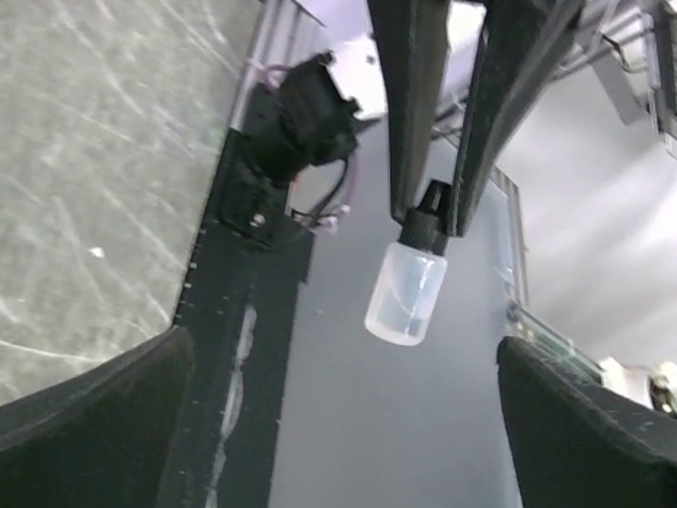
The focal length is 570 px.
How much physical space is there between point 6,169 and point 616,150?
3.178 feet

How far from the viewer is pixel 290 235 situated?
1.964 ft

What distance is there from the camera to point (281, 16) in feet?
2.46

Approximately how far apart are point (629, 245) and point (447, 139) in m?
0.56

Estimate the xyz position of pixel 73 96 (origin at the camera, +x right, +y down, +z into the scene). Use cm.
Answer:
(-22.2, -13.2, 49.2)

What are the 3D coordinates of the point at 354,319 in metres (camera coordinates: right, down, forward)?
(0.018, 0.071, 0.618)

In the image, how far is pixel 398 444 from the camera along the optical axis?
0.59 meters

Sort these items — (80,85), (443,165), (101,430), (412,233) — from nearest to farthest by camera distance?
(101,430), (412,233), (80,85), (443,165)

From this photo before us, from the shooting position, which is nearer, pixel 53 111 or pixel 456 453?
pixel 53 111

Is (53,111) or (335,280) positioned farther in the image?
(335,280)

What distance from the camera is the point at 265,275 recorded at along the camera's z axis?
1.818ft

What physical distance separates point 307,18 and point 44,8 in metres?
0.37

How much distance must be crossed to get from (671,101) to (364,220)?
36.4cm

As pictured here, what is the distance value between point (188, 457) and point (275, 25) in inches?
21.12

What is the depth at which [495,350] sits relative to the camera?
799mm

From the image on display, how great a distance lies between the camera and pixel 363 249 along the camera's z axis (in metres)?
0.68

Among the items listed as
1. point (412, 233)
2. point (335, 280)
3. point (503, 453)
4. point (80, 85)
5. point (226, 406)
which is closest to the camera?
point (412, 233)

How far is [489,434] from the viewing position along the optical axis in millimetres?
712

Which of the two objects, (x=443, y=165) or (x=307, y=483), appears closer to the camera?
(x=307, y=483)

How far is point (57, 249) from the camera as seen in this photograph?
430mm

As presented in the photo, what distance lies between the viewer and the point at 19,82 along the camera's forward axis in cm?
46.4

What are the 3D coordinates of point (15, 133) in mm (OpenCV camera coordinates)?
(-245, -91, 444)

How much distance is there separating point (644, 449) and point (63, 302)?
1.378 feet
